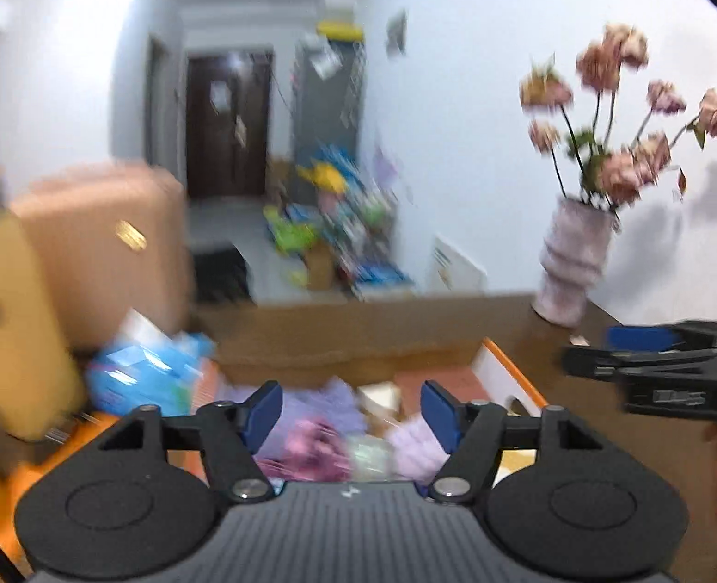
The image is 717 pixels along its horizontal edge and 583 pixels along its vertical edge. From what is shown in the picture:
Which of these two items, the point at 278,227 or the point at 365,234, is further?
the point at 278,227

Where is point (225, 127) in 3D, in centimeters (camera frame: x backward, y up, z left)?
(-389.3, 214.6, 171.2)

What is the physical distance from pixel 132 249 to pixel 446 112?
1.460 metres

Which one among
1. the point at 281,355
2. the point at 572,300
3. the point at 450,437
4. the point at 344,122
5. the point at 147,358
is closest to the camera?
the point at 450,437

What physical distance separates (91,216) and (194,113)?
441.7 cm

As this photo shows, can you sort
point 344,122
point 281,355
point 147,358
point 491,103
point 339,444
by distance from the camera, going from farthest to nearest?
point 344,122 → point 491,103 → point 281,355 → point 147,358 → point 339,444

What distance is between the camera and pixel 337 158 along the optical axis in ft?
8.085

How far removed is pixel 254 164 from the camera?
423.0 cm

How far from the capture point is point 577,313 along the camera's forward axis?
588 millimetres

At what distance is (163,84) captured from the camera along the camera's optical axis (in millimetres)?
2874

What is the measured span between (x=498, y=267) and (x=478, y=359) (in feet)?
2.733

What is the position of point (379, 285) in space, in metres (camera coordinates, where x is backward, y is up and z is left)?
(-1.826, 0.033, -0.112)

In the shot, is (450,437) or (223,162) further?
(223,162)

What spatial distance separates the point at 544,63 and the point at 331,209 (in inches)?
78.04

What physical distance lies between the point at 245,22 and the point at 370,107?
2.654 metres

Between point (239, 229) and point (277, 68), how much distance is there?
7.475 ft

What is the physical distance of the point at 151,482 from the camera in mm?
51

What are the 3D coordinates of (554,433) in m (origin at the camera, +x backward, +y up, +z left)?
(-0.074, -0.037, -0.051)

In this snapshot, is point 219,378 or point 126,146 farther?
point 126,146

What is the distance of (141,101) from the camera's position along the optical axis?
2.333m

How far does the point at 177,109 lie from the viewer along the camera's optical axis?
11.545 feet

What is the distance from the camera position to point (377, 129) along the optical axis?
7.596 ft

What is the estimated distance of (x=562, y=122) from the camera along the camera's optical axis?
0.759 m
